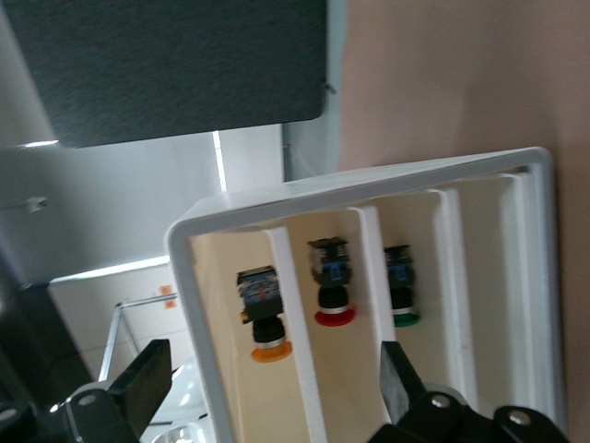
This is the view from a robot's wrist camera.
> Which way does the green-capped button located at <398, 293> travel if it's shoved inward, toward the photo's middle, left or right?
Left.
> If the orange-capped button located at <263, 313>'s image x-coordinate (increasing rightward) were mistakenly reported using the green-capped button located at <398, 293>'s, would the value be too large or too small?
Too large.
